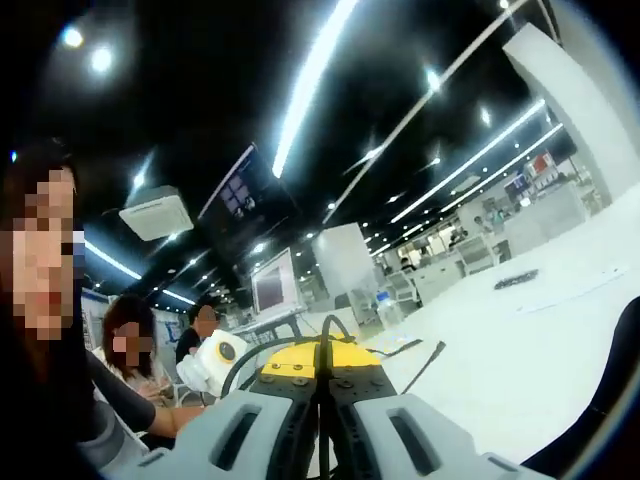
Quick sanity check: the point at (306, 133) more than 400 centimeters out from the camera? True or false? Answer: False
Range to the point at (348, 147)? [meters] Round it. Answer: 3.00 meters
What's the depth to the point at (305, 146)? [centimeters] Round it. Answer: 274 centimeters
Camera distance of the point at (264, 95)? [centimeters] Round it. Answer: 170 centimeters
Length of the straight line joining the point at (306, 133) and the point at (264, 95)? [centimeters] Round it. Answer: 88 centimeters
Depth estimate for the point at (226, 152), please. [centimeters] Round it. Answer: 218 centimeters
